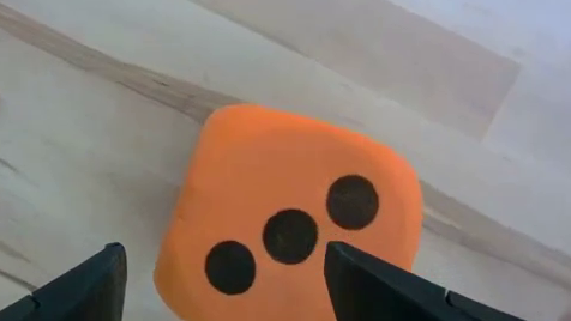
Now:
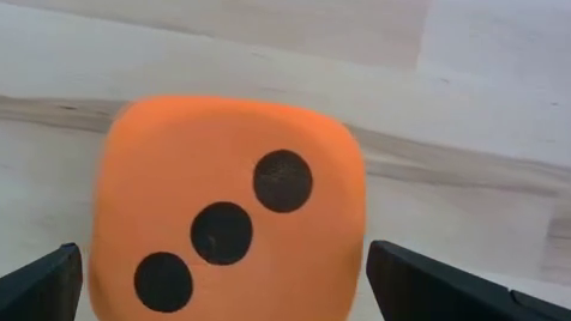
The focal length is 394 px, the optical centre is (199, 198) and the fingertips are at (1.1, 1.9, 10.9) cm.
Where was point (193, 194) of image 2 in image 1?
[273, 198]
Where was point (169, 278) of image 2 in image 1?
[236, 265]
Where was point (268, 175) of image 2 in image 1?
[340, 194]
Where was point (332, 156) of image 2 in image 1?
[399, 191]
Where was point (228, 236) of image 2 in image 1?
[294, 239]
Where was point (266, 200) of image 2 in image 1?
[335, 216]
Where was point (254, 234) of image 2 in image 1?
[318, 242]
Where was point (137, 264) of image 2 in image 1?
[211, 247]
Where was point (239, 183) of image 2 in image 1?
[314, 196]
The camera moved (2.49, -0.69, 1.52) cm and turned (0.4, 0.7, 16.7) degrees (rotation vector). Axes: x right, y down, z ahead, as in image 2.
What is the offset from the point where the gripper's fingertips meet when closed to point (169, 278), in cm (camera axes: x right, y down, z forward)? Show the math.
In image 1: (236, 265)
Lens distortion: small
Without the rotation = (236, 265) rotated by (-0.4, -0.7, -16.7) degrees = (249, 255)
Shift in x = 249 - 169 = 80 px
Pixels from centre = 249 - 199 = 50 px
Depth = (focal length * move right - pixels from centre * move ahead) / shift = (394 * 2.49 - 50 * 1.52) / 80 = (981.06 - 76) / 80 = 905.06 / 80 = 11.3 cm
Right of the camera = (x - centre x) * depth / focal length = (169 - 199) * 11.3 / 394 = -0.9 cm
Down from the camera = (y - centre y) * depth / focal length = (278 - 198) * 11.3 / 394 = 2.3 cm
Offset = (right, down, depth) - fingertips = (-0.9, 2.3, 11.3) - (1.1, 1.9, 10.9) = (-2.0, 0.4, 0.4) cm
Between the fingers? yes
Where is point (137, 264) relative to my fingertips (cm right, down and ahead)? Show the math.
In image 1: (211, 247)
Lens distortion: small
Without the rotation = (211, 247) rotated by (-0.4, -0.7, -16.7) degrees = (220, 245)
Shift in x = 220 - 137 = 83 px
Pixels from centre = 220 - 199 = 21 px
Depth = (focal length * move right - pixels from centre * move ahead) / shift = (394 * 2.49 - 21 * 1.52) / 83 = (981.06 - 31.92) / 83 = 949.14 / 83 = 11.4 cm
Right of the camera = (x - centre x) * depth / focal length = (137 - 199) * 11.4 / 394 = -1.8 cm
Down from the camera = (y - centre y) * depth / focal length = (264 - 198) * 11.4 / 394 = 1.9 cm
Offset = (right, down, depth) - fingertips = (-1.8, 1.9, 11.4) - (1.1, 1.9, 10.9) = (-2.9, 0.0, 0.5) cm
Between the fingers? maybe
